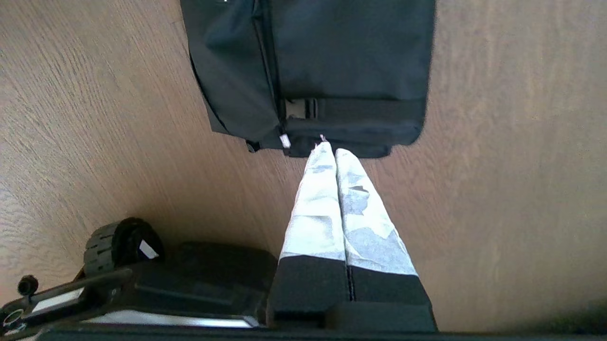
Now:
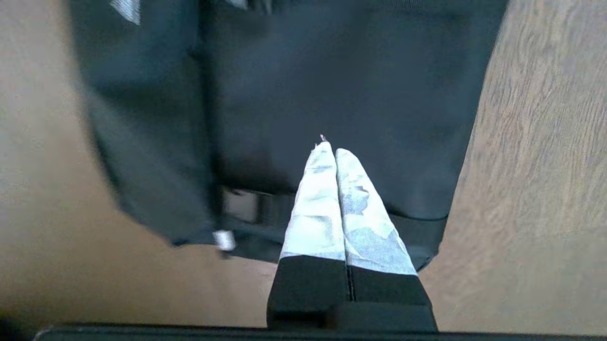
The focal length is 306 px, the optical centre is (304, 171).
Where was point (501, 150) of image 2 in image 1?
[473, 60]
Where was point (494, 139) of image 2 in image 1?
[466, 53]
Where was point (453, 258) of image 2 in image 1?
[449, 150]
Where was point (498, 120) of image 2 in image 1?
[466, 37]
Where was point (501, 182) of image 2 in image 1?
[477, 85]
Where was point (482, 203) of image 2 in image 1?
[464, 103]
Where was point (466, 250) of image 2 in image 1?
[458, 142]
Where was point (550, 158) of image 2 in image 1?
[513, 62]
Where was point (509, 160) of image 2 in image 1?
[480, 67]
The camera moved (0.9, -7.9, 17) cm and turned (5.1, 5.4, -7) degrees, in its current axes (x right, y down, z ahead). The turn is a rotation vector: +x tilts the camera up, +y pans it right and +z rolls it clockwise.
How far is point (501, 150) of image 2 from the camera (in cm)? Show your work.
Same point in image 1: (473, 60)
Lens distortion: small
With the camera's turn undone = (473, 60) rotated by (-5.1, -5.4, 7) degrees = (443, 112)
Shift in x = 443 - 501 = -58 px
Pixels from centre = 443 - 304 = 139 px
Depth = (focal length × move right - pixels from centre × move ahead) / shift = (306 × 0.9 - 139 × 17) / (-58) = (275.4 - 2363) / (-58) = -2087.6 / (-58) = 36.0 cm
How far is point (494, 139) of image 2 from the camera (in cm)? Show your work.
Same point in image 1: (466, 53)
Lens distortion: small
With the camera's turn undone = (466, 53) rotated by (-5.1, -5.4, 7) degrees = (438, 105)
Shift in x = 438 - 494 = -56 px
Pixels from centre = 438 - 304 = 134 px
Depth = (focal length × move right - pixels from centre × move ahead) / shift = (306 × 0.9 - 134 × 17) / (-56) = (275.4 - 2278) / (-56) = -2002.6 / (-56) = 35.8 cm
